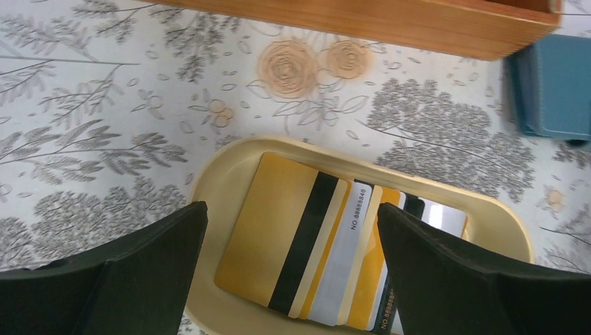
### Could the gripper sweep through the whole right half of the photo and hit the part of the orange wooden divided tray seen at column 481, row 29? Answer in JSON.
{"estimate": "yes"}

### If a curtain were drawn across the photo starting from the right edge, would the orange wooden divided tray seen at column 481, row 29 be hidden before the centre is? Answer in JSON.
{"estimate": "yes"}

